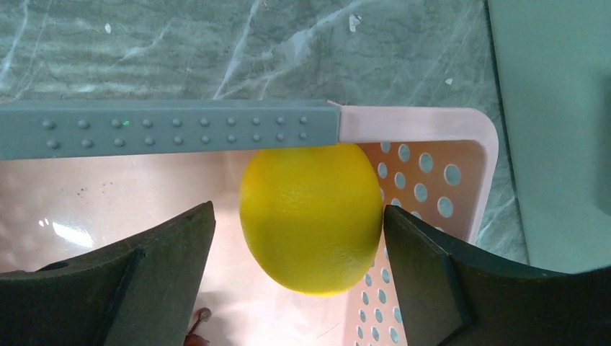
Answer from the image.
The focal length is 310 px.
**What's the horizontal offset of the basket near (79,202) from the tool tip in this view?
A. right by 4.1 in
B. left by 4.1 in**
B

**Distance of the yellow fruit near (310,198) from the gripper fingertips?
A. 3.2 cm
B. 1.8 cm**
A

